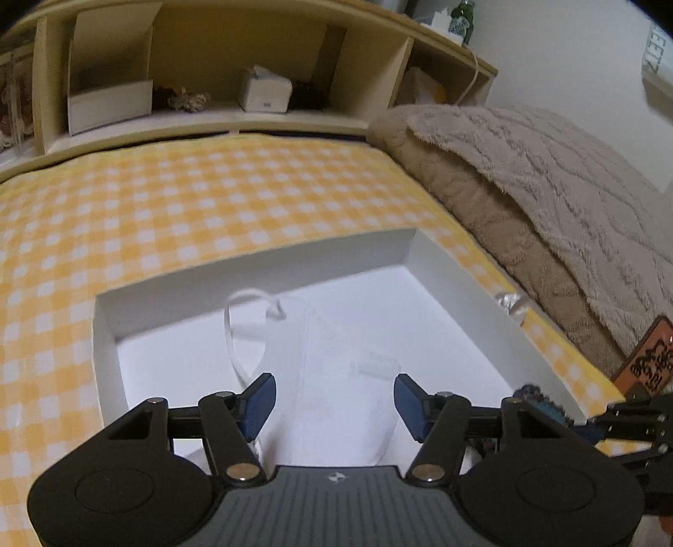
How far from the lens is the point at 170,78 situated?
1.601 ft

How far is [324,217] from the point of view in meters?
0.370

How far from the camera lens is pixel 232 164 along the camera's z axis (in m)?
0.400

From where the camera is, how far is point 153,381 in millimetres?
189

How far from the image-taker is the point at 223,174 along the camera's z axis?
378 mm

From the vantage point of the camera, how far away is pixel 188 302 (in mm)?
223

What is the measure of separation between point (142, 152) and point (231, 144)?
14.5cm

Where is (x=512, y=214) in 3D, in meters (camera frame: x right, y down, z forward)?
(0.268, -0.135, 0.410)

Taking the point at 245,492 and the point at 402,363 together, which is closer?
the point at 245,492

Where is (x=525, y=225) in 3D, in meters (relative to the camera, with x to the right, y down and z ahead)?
(0.286, -0.117, 0.400)

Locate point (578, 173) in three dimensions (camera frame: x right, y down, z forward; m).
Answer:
(0.375, -0.200, 0.345)

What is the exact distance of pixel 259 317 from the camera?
0.820 ft

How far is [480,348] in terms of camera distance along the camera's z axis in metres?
0.288

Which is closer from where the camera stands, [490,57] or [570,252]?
[570,252]

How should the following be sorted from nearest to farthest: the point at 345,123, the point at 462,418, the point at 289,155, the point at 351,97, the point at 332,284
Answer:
the point at 462,418
the point at 332,284
the point at 289,155
the point at 345,123
the point at 351,97

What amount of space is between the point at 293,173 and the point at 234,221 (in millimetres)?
150

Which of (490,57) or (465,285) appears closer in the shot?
(465,285)

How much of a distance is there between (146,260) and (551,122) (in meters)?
0.673

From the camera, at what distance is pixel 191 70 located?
1.644 feet

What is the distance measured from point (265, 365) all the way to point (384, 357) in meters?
0.095

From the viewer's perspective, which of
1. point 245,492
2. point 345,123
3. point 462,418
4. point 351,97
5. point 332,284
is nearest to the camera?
point 245,492

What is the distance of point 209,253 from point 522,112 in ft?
1.864

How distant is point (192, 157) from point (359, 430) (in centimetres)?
41.8
